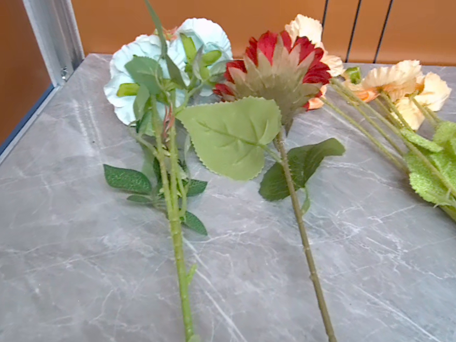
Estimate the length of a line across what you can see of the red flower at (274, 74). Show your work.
Real span ≈ 6.9 cm
Edges: (243, 57), (317, 97)
Span in the image = √((317 - 243)² + (97 - 57)²) = 84 px
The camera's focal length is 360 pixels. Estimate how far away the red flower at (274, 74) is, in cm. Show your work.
Distance = focal length × real span / span in the image = 360 × 6.9 / 84 = 29.6 cm
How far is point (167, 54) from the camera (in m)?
0.297
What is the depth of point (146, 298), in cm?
22.8
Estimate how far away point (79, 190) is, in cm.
29.6
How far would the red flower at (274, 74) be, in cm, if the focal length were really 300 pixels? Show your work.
Distance = focal length × real span / span in the image = 300 × 6.9 / 84 = 24.6 cm
